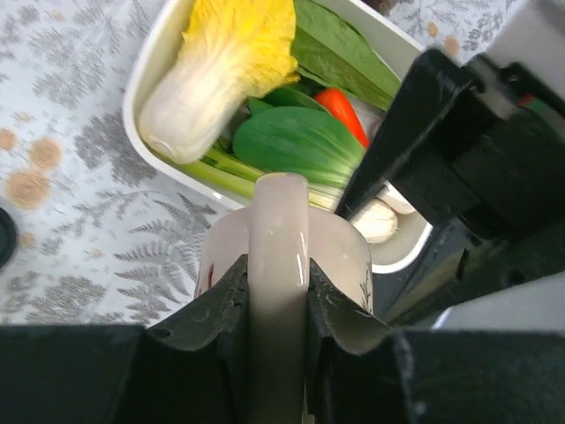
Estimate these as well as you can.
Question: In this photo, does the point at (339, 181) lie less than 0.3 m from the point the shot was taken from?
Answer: Nope.

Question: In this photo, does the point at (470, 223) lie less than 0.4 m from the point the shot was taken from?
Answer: Yep.

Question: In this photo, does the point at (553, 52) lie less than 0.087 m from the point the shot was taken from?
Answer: Nope.

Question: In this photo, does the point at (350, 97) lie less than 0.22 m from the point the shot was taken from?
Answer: Nope.

